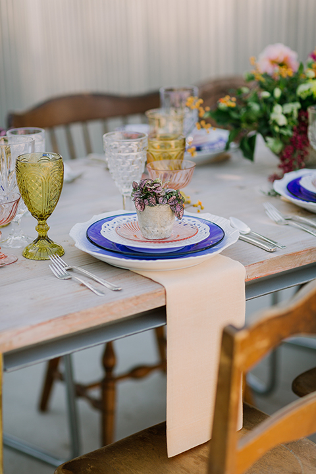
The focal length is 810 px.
<question>How long is the white charger plate seen at (153,263)? No need to be exact. Use a full sentence.</question>
<answer>The actual length of the white charger plate seen at (153,263) is close to 1 foot.</answer>
<question>please estimate depth for the white charger plate seen at (153,263)
No need to be exact. Use a full sentence.</question>
<answer>The z-distance from the camera to the white charger plate seen at (153,263) is 5 feet.</answer>
<question>Which is larger in absolute terms, the blue decorative plate seen at (131,253) or the yellow glass goblet seen at (41,197)? Use a full sentence.</question>
<answer>Between the yellow glass goblet seen at (41,197) and the blue decorative plate seen at (131,253), the bigger item is the blue decorative plate.</answer>
